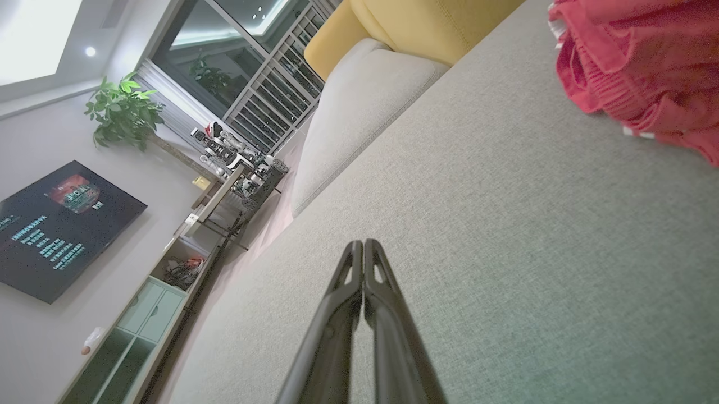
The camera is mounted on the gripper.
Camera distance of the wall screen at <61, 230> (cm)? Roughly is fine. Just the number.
211
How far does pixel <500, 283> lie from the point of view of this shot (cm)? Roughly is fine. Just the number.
17
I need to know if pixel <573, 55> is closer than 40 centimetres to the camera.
Yes
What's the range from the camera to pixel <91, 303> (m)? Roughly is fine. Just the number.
2.06
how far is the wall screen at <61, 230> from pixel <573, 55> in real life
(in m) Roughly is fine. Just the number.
3.19
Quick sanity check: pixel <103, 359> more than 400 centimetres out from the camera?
No
